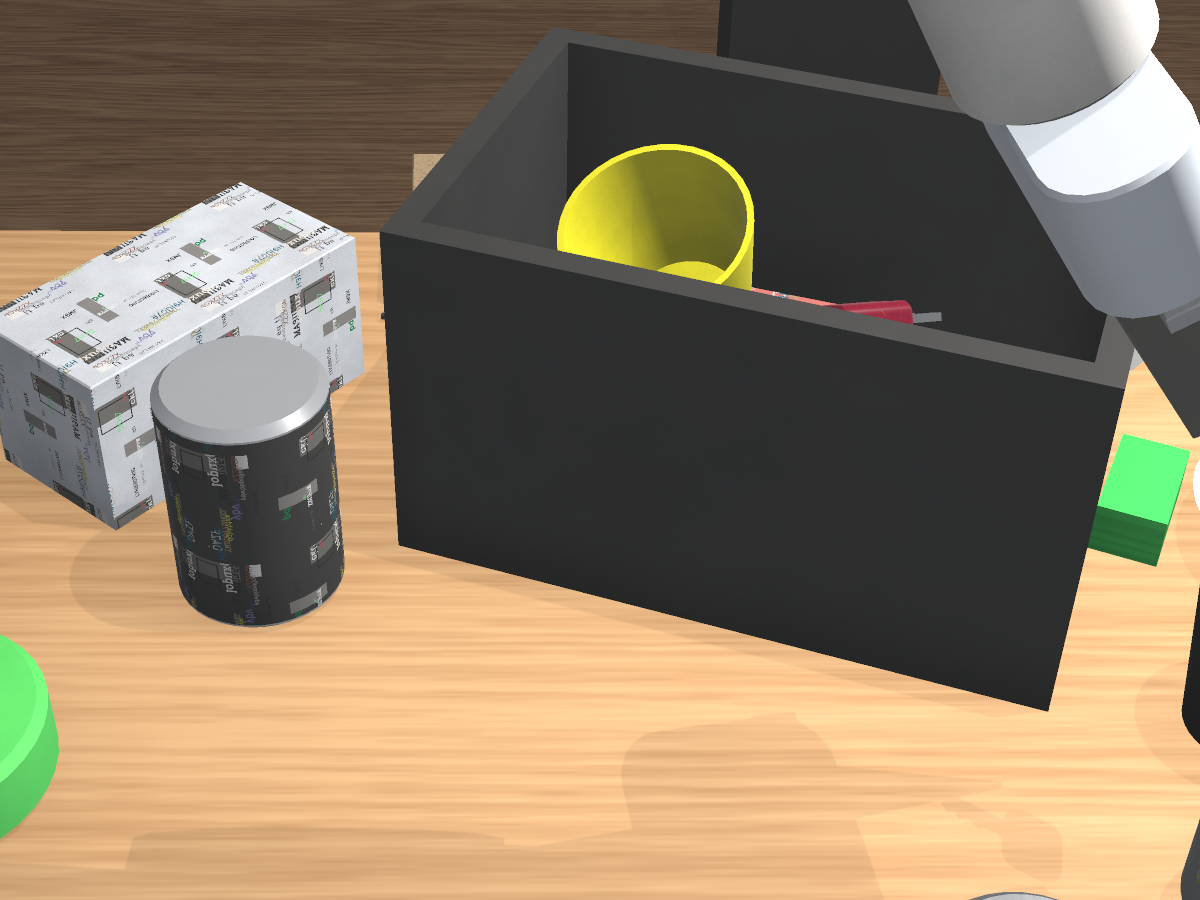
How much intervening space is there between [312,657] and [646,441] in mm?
174

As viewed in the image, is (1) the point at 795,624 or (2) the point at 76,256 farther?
(2) the point at 76,256

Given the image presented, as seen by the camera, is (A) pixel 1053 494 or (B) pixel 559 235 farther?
(B) pixel 559 235

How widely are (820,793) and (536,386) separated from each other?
0.20 m

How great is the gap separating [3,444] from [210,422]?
7.67 inches

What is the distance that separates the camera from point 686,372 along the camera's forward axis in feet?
2.50

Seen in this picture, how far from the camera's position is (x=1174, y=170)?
0.49m

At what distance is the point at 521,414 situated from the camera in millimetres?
806

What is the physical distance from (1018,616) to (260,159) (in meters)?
1.74

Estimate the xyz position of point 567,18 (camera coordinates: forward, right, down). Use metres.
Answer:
(2.686, -0.046, -0.609)

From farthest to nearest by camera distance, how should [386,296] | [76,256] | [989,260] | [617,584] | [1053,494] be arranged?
[76,256] → [989,260] → [617,584] → [386,296] → [1053,494]

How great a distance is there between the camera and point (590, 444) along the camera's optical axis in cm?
80.3

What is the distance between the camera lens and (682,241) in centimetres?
88.6

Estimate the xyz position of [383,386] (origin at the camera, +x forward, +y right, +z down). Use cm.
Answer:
(97.5, -11.1, -3.3)

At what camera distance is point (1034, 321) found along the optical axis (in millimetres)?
913

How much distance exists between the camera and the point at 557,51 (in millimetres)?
902

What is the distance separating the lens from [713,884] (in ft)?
2.39
